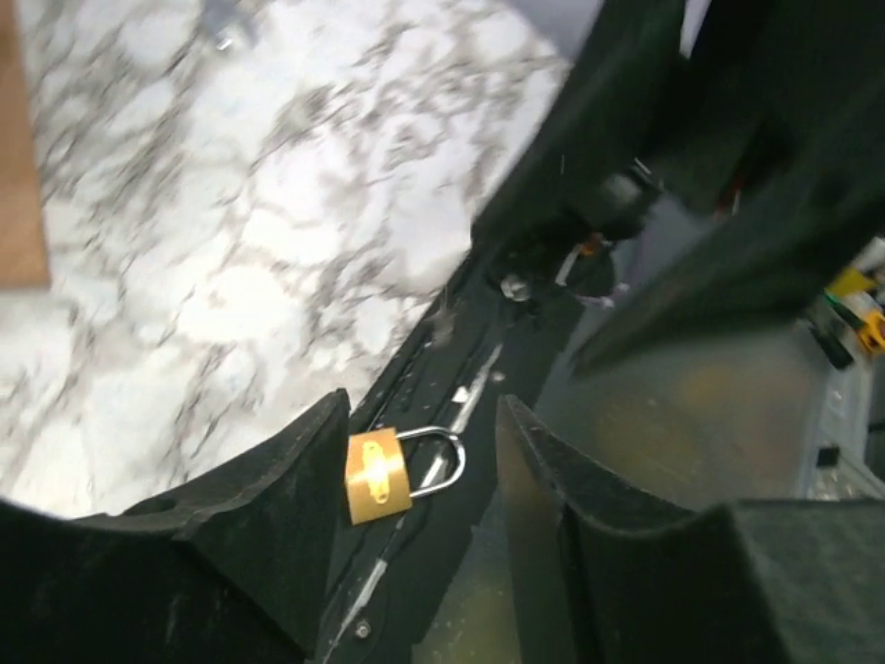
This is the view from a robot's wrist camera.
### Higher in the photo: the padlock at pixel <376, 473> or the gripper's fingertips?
the gripper's fingertips

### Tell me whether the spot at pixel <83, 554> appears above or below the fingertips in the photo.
below

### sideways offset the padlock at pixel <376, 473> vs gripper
left 5 cm

